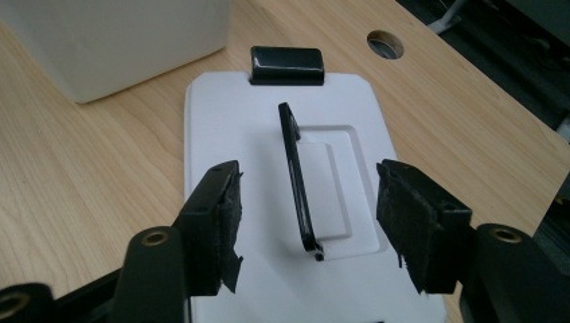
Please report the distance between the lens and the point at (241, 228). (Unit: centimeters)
Roughly 20.2 cm

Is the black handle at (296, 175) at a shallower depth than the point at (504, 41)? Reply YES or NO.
YES

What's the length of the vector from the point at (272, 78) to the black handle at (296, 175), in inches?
Roughly 4.4 in

